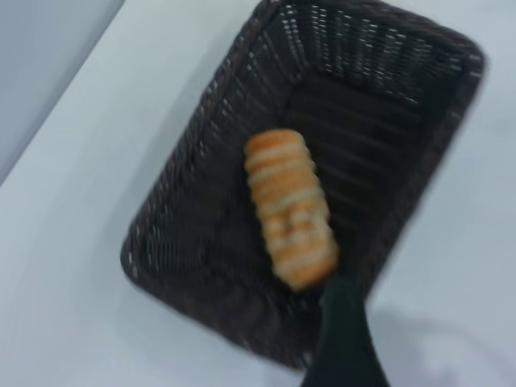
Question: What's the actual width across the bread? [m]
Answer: That'd be about 0.068 metres.

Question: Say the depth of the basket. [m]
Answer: Maybe 0.490 metres.

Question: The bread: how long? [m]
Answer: Looks like 0.152 metres.

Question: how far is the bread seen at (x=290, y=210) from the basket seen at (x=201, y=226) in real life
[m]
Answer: It's about 0.097 metres.

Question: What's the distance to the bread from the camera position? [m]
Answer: Roughly 0.451 metres from the viewpoint.

